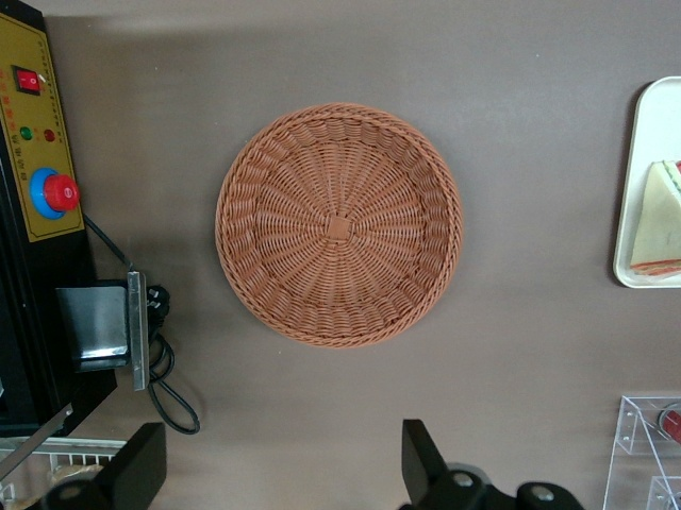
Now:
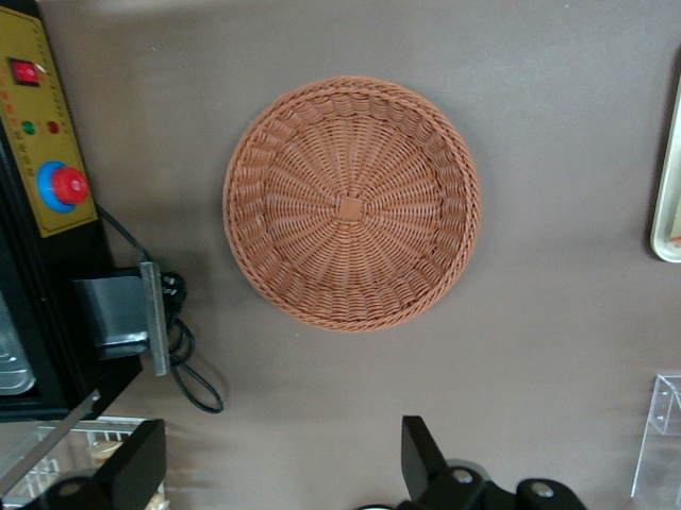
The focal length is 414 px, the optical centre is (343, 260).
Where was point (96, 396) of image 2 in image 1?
[69, 411]
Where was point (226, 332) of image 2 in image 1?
[207, 348]
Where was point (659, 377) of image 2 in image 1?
[624, 398]
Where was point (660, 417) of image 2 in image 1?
[626, 437]
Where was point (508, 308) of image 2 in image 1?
[485, 329]
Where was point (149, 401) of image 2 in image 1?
[119, 421]
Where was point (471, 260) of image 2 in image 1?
[453, 280]
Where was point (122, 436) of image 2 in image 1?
[88, 459]
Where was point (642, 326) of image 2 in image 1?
[607, 348]
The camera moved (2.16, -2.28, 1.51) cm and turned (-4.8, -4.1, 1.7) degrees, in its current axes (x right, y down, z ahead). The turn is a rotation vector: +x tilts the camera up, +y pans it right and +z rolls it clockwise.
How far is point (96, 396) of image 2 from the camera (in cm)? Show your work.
Match in image 1: (69, 411)
Lens distortion: small
Without the rotation = (69, 411) rotated by (4.8, 4.1, -1.7) degrees = (120, 374)
Parallax in x = 120 − 96 = 24 px
Pixels from centre = 120 − 343 = -223 px
Depth = (focal length × move right − pixels from centre × move ahead) ÷ parallax = (414 × 2.16 − (-223) × 1.51) ÷ 24 = (894.24 − (-336.73)) ÷ 24 = 1230.97 ÷ 24 = 51.3 cm
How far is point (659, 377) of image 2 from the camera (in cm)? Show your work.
Match in image 1: (624, 398)
Lens distortion: small
Without the rotation = (624, 398) rotated by (4.8, 4.1, -1.7) degrees = (666, 358)
Parallax in y = 358 − 377 = -19 px
Pixels from centre = 358 − 260 = 98 px
Depth = (focal length × move down − pixels from centre × move ahead) ÷ parallax = (414 × (-2.28) − 98 × 1.51) ÷ (-19) = (-943.92 − 147.98) ÷ (-19) = -1091.9 ÷ (-19) = 57.5 cm
